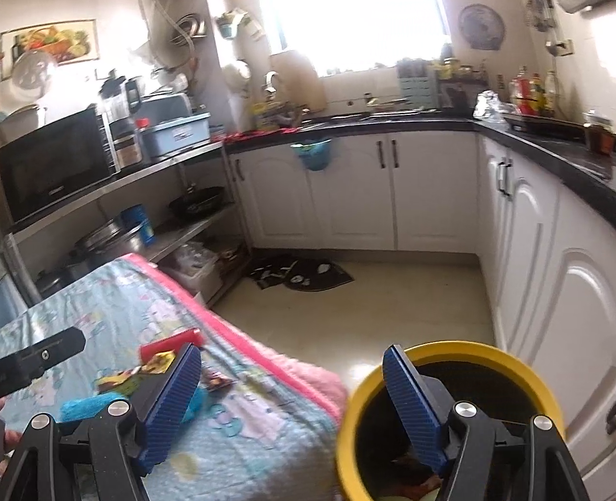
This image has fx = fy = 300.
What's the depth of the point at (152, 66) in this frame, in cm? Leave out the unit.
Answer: 138.8
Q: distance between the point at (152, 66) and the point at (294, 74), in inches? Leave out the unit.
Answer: 35.8
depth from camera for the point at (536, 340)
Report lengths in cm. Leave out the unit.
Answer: 46.7
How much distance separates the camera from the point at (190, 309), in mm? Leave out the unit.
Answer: 451
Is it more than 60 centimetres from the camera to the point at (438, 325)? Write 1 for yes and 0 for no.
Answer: 1
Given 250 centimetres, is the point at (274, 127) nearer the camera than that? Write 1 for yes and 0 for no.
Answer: 1
